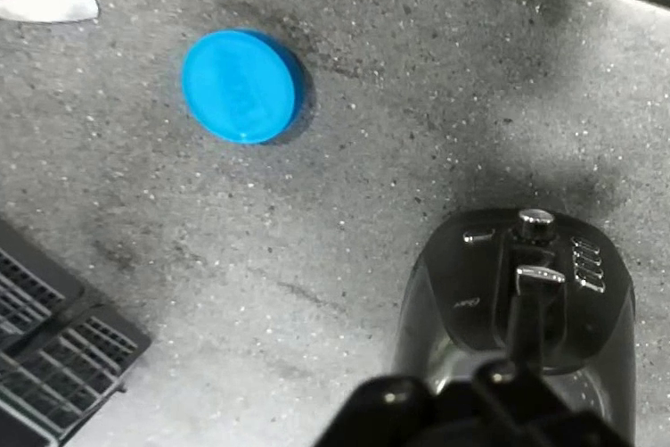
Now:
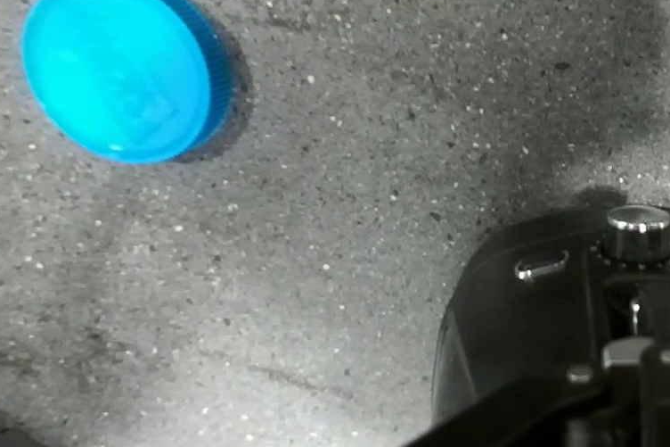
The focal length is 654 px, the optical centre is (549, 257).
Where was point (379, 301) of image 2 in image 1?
[372, 249]
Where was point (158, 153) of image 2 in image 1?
[250, 137]
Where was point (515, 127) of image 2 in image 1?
[475, 152]
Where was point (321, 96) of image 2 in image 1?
[357, 117]
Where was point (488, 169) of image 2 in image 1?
[455, 175]
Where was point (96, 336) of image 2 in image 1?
[179, 248]
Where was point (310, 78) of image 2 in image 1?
[353, 105]
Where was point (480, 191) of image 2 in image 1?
[448, 188]
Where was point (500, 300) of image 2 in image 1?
[453, 251]
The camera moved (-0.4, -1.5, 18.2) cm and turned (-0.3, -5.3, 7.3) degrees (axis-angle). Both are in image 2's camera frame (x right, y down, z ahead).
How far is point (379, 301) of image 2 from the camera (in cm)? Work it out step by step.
In image 1: (372, 249)
Lens distortion: small
Without the rotation = (372, 249) rotated by (0.3, 5.3, -7.3) degrees = (436, 264)
Disparity in x = 436 - 379 = 57 px
Pixels from centre = 436 - 549 = -113 px
Depth = (focal length * move right - pixels from centre * move ahead) / disparity = (654 * (-0.4) - (-113) * 18.2) / 57 = (-261.6 - (-2056.6)) / 57 = 1795 / 57 = 31.5 cm
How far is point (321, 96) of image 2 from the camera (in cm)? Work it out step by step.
In image 1: (357, 117)
Lens distortion: small
Without the rotation = (357, 117) rotated by (0.3, 5.3, -7.3) degrees = (405, 138)
Disparity in x = 405 - 321 = 84 px
Pixels from centre = 405 - 549 = -144 px
Depth = (focal length * move right - pixels from centre * move ahead) / disparity = (654 * (-0.4) - (-144) * 18.2) / 84 = (-261.6 - (-2620.8)) / 84 = 2359.2 / 84 = 28.1 cm
